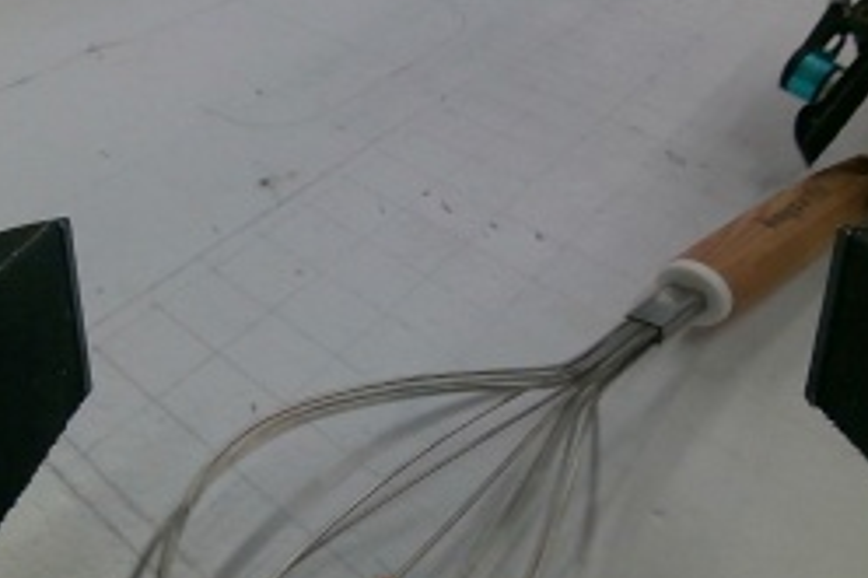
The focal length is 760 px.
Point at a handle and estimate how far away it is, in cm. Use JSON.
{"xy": [754, 253], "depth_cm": 20.2}
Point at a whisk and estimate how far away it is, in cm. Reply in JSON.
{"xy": [526, 408], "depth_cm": 18.5}
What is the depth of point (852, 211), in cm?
22.6
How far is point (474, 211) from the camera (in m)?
0.244
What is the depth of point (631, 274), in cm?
22.4
